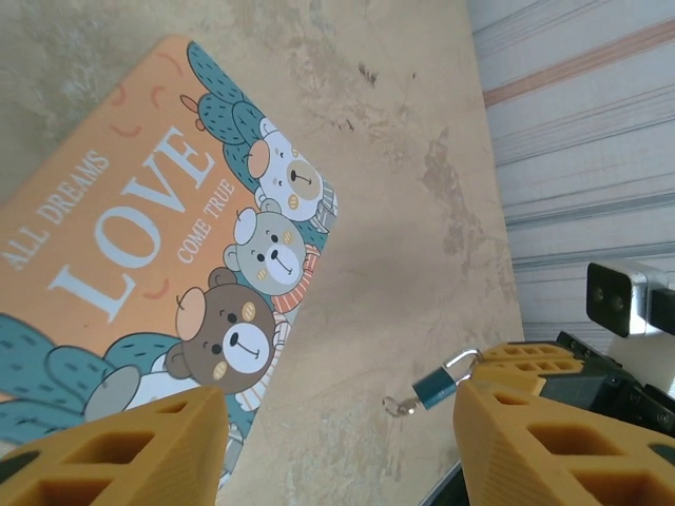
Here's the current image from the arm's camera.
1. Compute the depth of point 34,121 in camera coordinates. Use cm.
About 20.5 cm
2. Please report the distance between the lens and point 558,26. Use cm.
About 65.2 cm
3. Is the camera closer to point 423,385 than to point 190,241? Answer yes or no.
No
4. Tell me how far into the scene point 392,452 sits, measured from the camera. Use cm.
About 38.4 cm
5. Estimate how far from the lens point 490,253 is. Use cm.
About 61.2 cm
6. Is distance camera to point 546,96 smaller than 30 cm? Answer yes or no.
No
